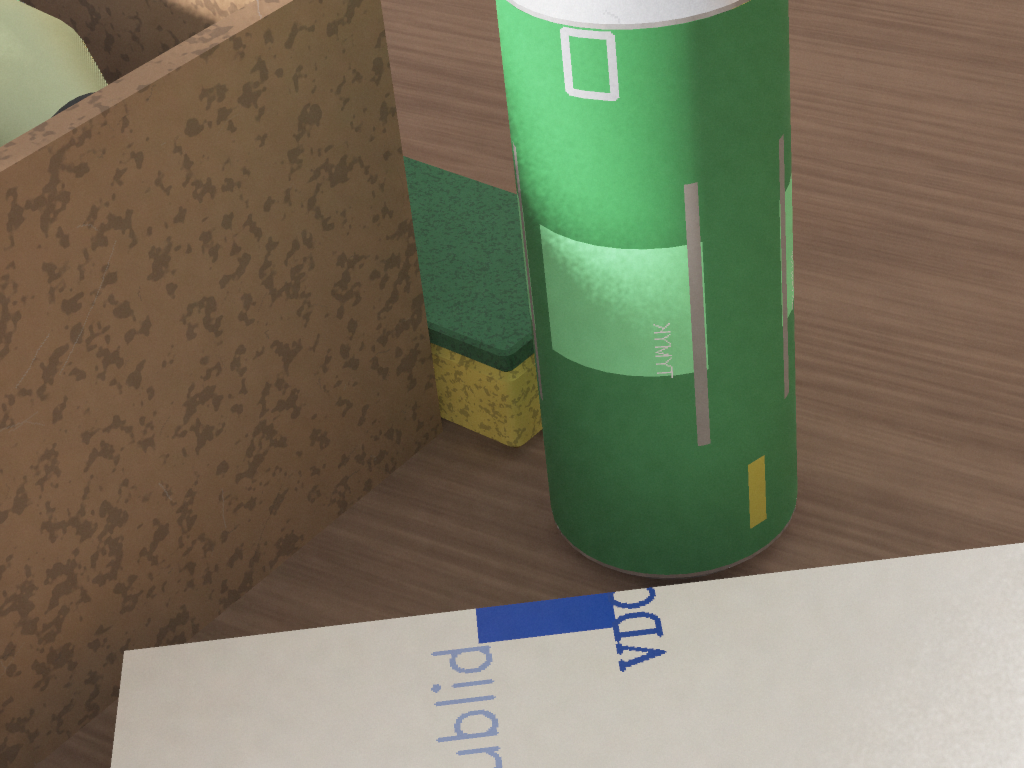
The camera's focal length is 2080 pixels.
[request] Estimate depth: the spot at (x=730, y=419).
A: 76.4 cm
B: 143.7 cm
C: 21.6 cm
D: 40.7 cm
[reply] D
[request] The spot at (x=138, y=743) — depth?
A: 17.9 cm
B: 166.6 cm
C: 79.2 cm
D: 37.7 cm
[reply] D
[request] What's the range from the camera to the spot at (x=272, y=570)?
A: 11.6 cm
B: 5.9 cm
C: 22.8 cm
D: 44.8 cm
[reply] D
